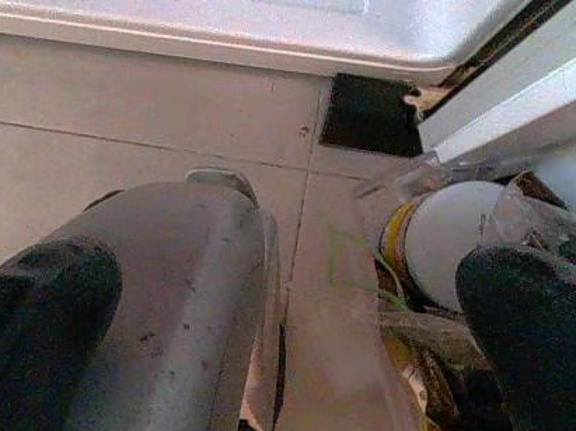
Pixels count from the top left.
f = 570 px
Q1. In the actual world, the spot at pixel [10, 234] is how far from the spot at pixel [331, 182]?
a: 0.320 m
b: 0.159 m
c: 0.641 m
d: 0.079 m
A1. a

Q2. Tell me which of the spot at pixel [325, 346] and the spot at pixel [503, 294] sits nearer to the lens.
a: the spot at pixel [503, 294]
b: the spot at pixel [325, 346]
A2. a

Q3. Can you tell how far the spot at pixel [10, 234] is from the camera?
a: 0.132 m
b: 0.542 m
c: 0.268 m
A3. b

Q4. the depth at the spot at pixel [339, 69]?
a: 1.047 m
b: 0.241 m
c: 2.181 m
d: 0.503 m
A4. d

Q5. For the log: distance between the spot at pixel [286, 87] and the spot at pixel [503, 294]?
a: 0.476 m
b: 0.935 m
A5. a

Q6. Distance of the spot at pixel [465, 136] from the lens?
a: 0.385 m
b: 0.183 m
c: 0.810 m
d: 1.703 m
A6. a

